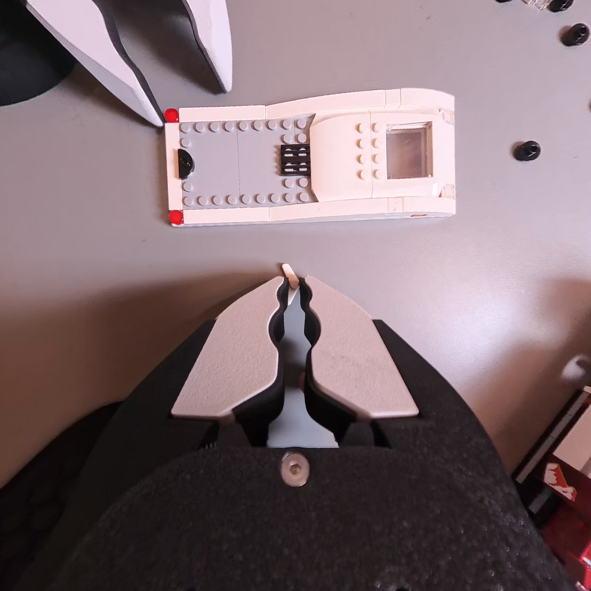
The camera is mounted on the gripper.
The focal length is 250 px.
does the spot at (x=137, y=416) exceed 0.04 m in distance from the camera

Yes.

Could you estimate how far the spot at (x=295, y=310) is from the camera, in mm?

148 mm.

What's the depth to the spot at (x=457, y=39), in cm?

14.1 cm.

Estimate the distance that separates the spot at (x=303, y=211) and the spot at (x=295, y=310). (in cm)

5.7 cm.

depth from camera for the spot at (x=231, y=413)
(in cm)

6.4 cm.

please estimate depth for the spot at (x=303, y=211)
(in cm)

13.8 cm.

